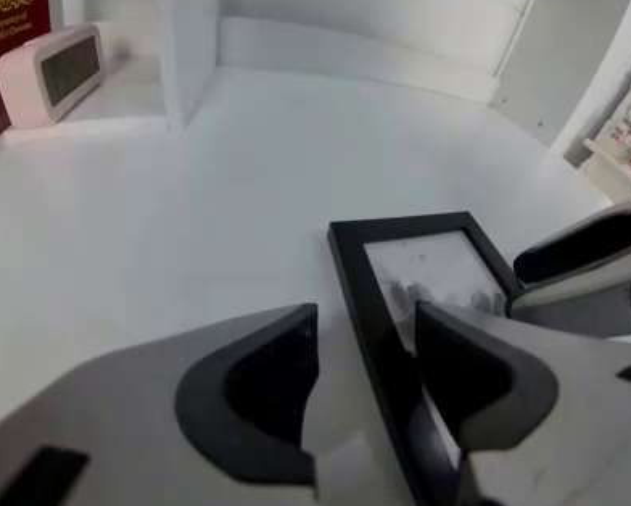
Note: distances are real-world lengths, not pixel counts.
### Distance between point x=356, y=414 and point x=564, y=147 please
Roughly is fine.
About 698 mm.

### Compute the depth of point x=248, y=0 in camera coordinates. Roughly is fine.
About 276 mm.

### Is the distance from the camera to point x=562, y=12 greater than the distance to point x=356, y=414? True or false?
True.

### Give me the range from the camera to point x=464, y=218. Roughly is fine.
About 163 mm.

